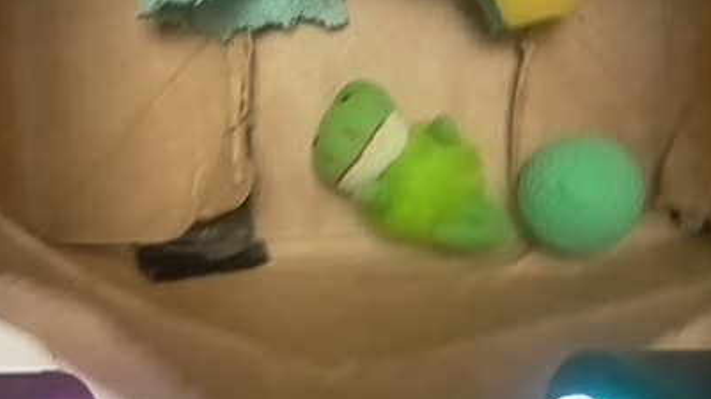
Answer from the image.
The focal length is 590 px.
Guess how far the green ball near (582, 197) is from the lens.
20.3 centimetres
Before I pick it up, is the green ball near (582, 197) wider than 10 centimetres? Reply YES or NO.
NO
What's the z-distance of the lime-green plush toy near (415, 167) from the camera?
21.1 centimetres
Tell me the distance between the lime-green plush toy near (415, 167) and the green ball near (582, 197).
5.9 centimetres
